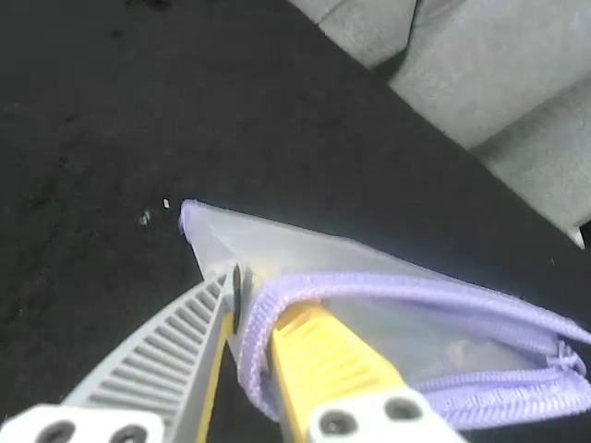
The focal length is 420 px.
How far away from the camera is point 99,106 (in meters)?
0.311

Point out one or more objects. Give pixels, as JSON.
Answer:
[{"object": "pouch", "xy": [388, 323]}]

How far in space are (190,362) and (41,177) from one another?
24.0cm

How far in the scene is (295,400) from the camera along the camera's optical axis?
0.085 meters

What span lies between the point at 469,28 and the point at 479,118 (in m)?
0.099

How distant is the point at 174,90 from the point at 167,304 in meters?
0.171

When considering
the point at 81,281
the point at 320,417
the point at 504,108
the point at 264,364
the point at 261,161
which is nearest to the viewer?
the point at 320,417

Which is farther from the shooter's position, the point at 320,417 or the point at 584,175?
the point at 584,175

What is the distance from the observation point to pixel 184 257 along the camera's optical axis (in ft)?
0.940

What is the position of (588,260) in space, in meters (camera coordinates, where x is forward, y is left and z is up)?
(0.400, -0.289, -0.043)

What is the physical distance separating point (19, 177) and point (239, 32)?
221 millimetres

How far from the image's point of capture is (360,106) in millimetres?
390

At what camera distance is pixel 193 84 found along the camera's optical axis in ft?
1.132

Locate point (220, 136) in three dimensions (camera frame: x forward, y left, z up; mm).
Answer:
(334, 52, 63)

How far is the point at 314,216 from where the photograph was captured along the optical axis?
331 millimetres

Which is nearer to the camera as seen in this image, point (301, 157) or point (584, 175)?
point (301, 157)

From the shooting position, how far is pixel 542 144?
0.482 meters

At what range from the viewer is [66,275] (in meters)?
0.260
